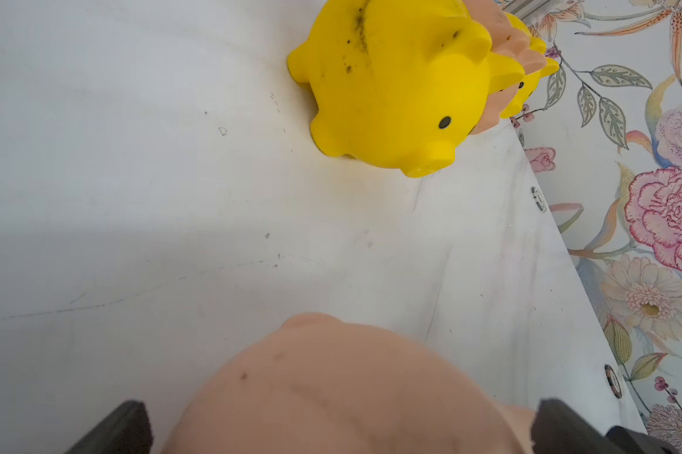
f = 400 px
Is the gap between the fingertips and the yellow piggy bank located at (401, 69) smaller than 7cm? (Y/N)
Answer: N
